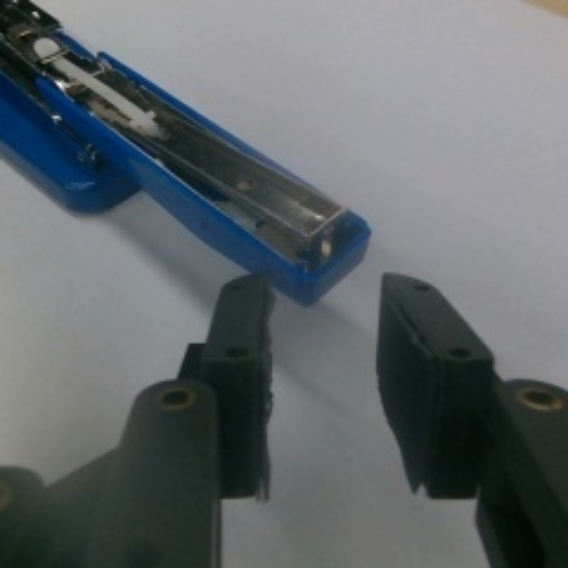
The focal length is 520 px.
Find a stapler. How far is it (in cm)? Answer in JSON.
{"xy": [88, 126], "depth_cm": 15.0}
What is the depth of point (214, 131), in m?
0.144
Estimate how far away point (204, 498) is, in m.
0.052
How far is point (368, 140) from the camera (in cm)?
19.6
